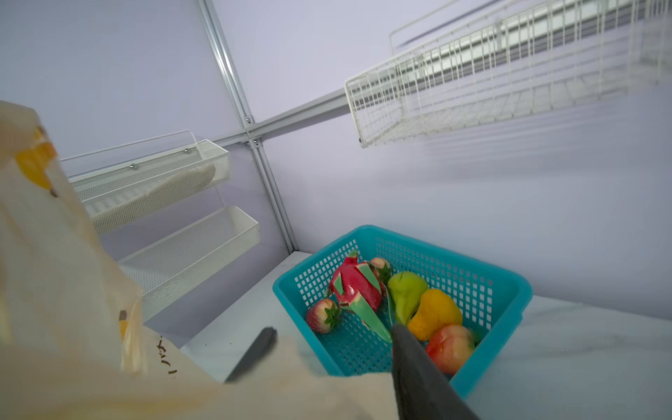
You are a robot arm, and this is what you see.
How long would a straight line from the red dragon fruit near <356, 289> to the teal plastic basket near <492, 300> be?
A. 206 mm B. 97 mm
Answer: A
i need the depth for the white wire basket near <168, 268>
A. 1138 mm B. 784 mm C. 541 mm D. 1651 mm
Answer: C
